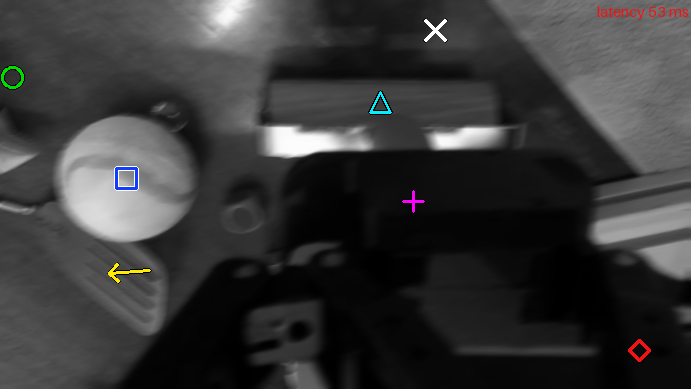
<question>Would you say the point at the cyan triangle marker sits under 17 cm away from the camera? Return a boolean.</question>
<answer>False</answer>
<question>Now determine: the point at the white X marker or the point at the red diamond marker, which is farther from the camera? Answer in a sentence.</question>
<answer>The farther one is the point at the white X marker.</answer>
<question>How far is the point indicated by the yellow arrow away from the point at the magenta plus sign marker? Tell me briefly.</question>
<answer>23.6 cm or so.</answer>
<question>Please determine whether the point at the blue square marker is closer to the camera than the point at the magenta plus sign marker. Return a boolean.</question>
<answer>False</answer>
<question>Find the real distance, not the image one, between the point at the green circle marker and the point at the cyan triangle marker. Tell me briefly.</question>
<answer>About 19.1 cm, straight-line.</answer>
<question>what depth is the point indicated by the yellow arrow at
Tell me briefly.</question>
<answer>The depth is 31.4 cm.</answer>
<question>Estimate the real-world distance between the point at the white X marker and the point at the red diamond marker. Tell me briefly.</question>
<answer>Roughly 22.4 cm.</answer>
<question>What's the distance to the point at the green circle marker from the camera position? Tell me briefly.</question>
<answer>I'd estimate 27.9 cm.</answer>
